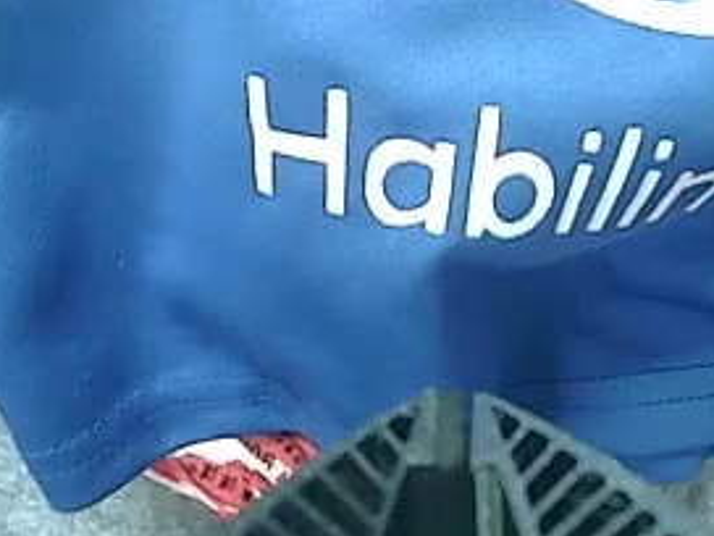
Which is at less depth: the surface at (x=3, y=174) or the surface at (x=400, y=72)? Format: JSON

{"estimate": "surface at (x=400, y=72)"}

